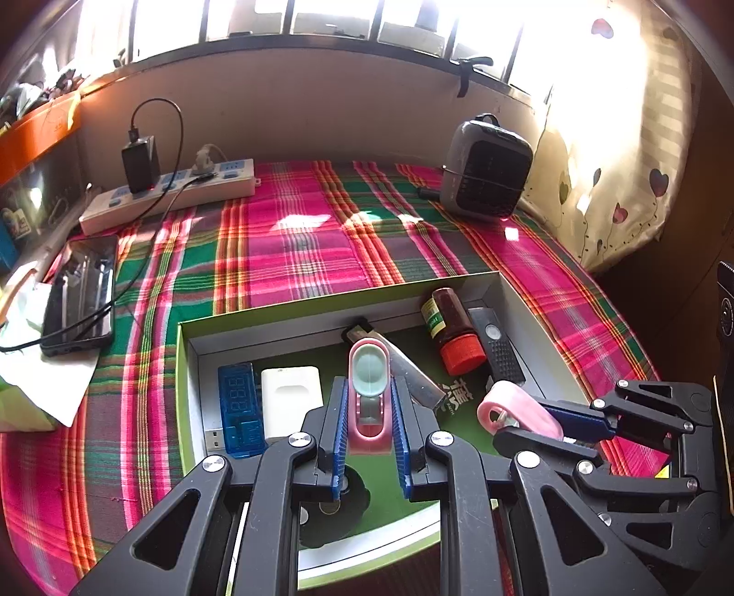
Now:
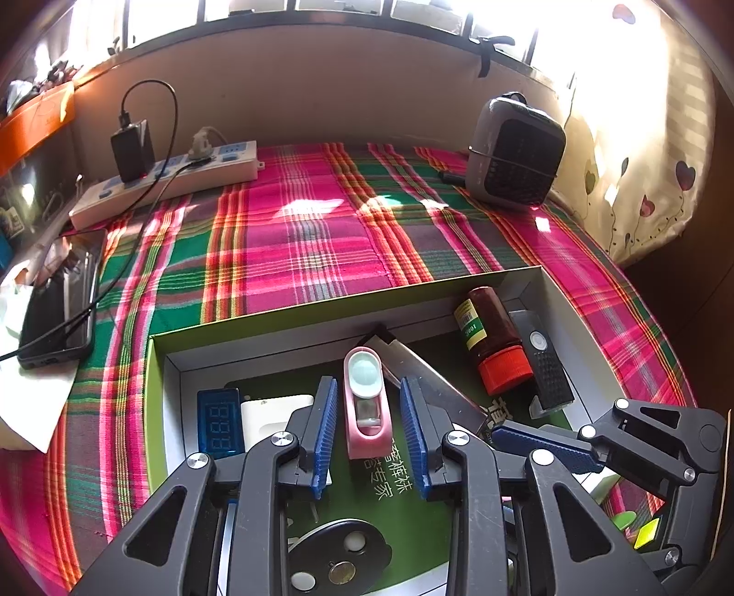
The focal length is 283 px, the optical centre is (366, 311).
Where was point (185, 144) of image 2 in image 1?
[190, 160]
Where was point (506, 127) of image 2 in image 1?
[476, 148]
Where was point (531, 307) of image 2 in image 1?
[491, 306]
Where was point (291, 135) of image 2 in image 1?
[284, 153]
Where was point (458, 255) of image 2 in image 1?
[428, 262]
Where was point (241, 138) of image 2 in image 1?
[239, 156]
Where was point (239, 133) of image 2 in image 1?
[237, 149]
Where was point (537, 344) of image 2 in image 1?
[491, 335]
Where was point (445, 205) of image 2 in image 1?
[420, 219]
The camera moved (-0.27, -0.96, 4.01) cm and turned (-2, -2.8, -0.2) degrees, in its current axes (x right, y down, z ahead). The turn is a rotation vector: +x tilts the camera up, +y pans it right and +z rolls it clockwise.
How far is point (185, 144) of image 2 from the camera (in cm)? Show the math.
In image 1: (190, 160)
Lens distortion: too large to triangulate
Depth ≈ 31.5 cm
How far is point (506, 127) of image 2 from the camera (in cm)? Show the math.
In image 1: (476, 148)
Lens distortion: too large to triangulate
Depth ≈ 22.2 cm
